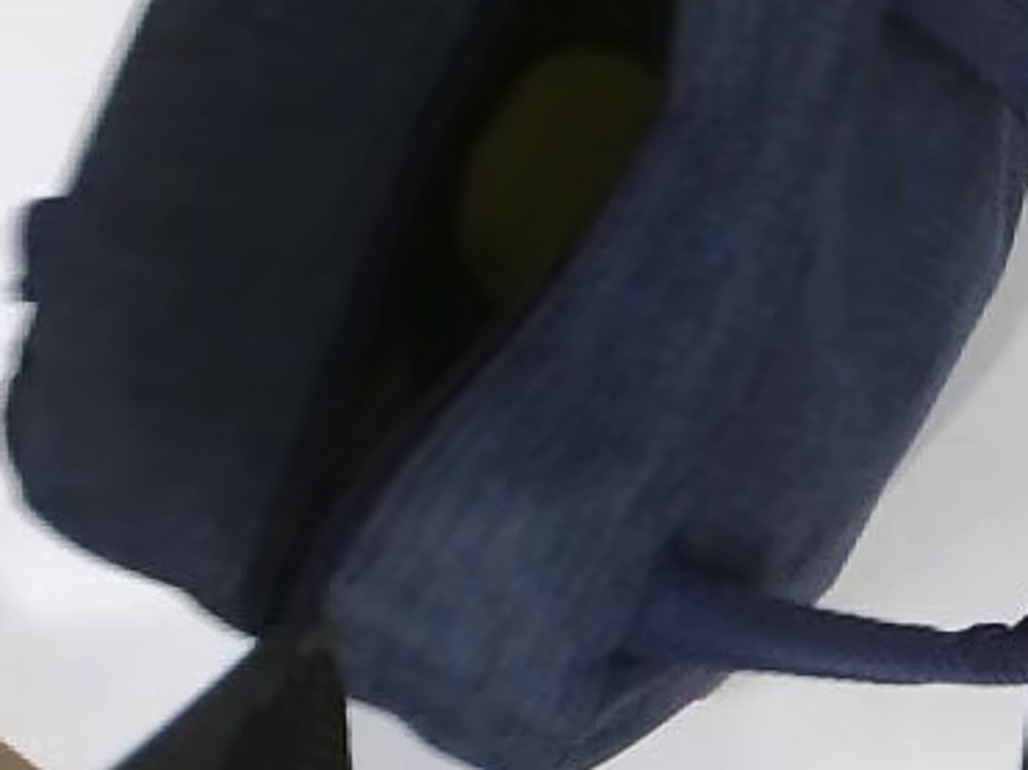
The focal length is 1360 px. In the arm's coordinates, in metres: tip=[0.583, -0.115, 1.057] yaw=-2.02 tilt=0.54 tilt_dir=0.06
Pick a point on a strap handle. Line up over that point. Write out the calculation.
Strap handle: at (965, 1)
Going straight down, the gripper lands at: (928, 543)
Error right in the picture ~ 0.021 m
Error up in the picture ~ 0.097 m
Picture right, in the arm's axes = (cos(yaw), sin(yaw)) = (cos(-2.02), sin(-2.02)) = (-0.434, -0.901)
Picture up, in the arm's axes = (-sin(yaw), cos(yaw)) = (0.901, -0.434)
Move = error right * picture right + error up * picture up = 0.021 * (-0.434, -0.901) + 0.097 * (0.901, -0.434) = (0.078, -0.061) m
New position = tip + move = (0.583, -0.115) + (0.078, -0.061) = (0.661, -0.176) m
Length of the move = sqrt(0.078**2 + (-0.061)**2) = 0.099 m
Lined up already (within 0.02 m)? 0.099 >= 0.02, so no
